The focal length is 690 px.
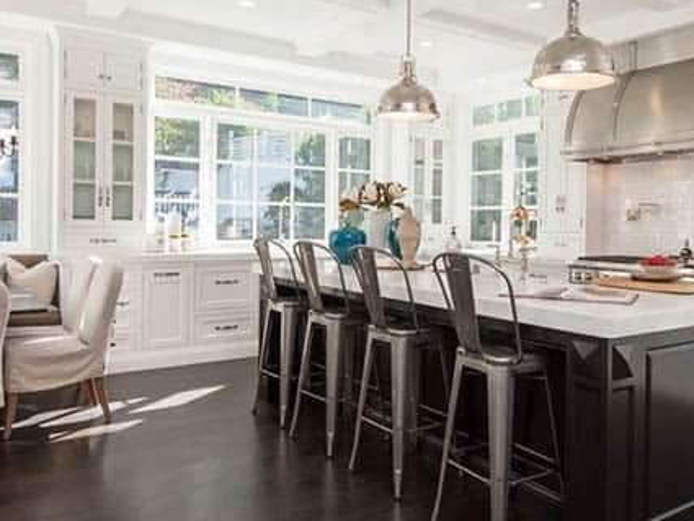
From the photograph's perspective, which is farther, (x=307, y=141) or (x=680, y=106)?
(x=307, y=141)

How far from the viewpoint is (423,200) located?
8126 millimetres

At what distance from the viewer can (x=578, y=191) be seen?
19.7ft

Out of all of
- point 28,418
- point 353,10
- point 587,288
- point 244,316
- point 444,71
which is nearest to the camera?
point 587,288

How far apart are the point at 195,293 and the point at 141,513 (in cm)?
325

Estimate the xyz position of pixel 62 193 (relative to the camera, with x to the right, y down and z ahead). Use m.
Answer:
(-2.24, -0.54, 5.72)

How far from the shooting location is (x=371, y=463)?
355 cm

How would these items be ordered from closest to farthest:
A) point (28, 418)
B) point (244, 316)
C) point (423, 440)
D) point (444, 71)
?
point (423, 440) → point (28, 418) → point (244, 316) → point (444, 71)

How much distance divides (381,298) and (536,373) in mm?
937

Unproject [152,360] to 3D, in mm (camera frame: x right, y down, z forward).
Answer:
(-1586, 815, 5920)

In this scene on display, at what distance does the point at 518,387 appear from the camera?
2.92 m

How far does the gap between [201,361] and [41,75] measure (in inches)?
108

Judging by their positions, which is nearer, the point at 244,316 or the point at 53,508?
the point at 53,508

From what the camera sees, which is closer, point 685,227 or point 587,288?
point 587,288

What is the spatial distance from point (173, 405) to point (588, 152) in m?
3.75

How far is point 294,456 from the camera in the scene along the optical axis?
3.68m

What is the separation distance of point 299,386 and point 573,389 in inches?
77.3

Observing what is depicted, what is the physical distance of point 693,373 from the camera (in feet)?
8.32

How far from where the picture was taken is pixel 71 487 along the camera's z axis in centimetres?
331

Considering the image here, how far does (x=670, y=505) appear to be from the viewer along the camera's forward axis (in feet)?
8.29

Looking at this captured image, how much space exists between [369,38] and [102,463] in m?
4.07

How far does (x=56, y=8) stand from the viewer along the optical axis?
5.50 meters

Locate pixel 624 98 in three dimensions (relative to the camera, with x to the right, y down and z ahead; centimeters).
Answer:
(225, -131, 539)
